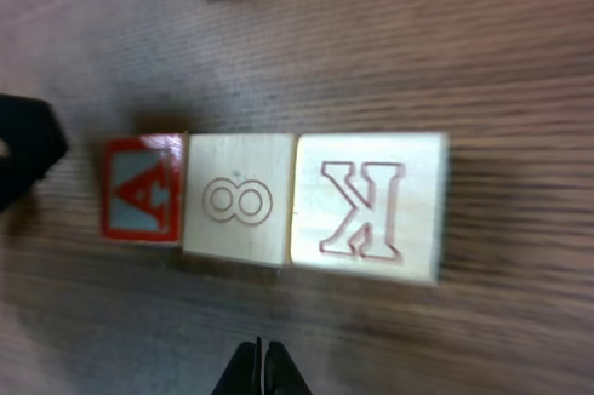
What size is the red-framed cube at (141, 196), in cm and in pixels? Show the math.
True span ≈ 2.9 cm
Edge pixels: (139, 241), (146, 136)
Span in the image = √((146 - 139)² + (241 - 136)²) = 105 px
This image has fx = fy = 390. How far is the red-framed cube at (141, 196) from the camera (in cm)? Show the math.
Depth = focal length × true span / span in the image = 390 × 2.9 / 105 = 10.8 cm
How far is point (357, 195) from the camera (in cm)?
8.1
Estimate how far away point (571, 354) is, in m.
0.088
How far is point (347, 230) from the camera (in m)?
0.082
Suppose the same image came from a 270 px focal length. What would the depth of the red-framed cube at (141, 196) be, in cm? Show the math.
Depth = focal length × true span / span in the image = 270 × 2.9 / 105 = 7.5 cm
